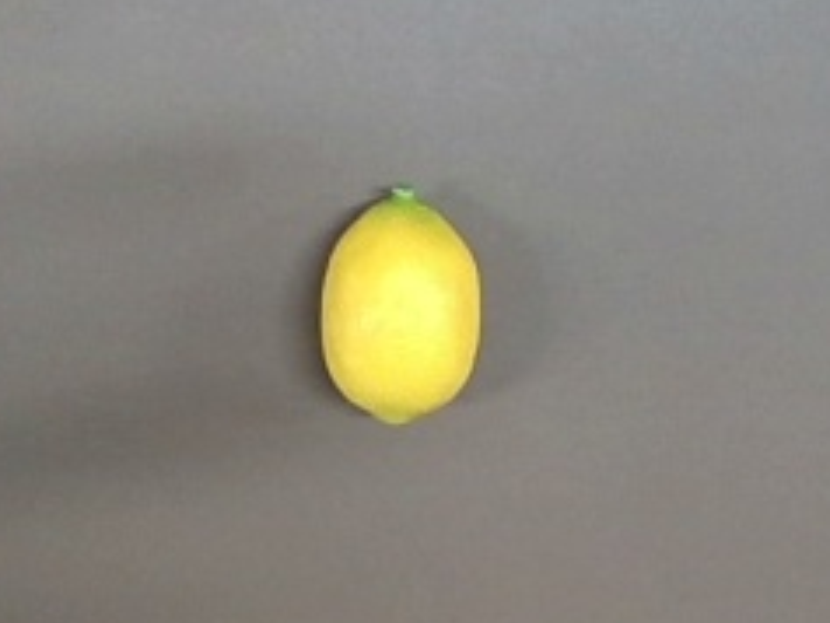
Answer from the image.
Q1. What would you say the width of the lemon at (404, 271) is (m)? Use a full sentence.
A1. For the lemon at (404, 271), the width is 0.059 m.

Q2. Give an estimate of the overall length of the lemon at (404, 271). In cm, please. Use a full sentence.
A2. The span of the lemon at (404, 271) along its longest direction is 9.1 cm.

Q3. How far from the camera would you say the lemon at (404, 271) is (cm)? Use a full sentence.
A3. Along the camera's viewing axis, the lemon at (404, 271) is 50.5 cm out.

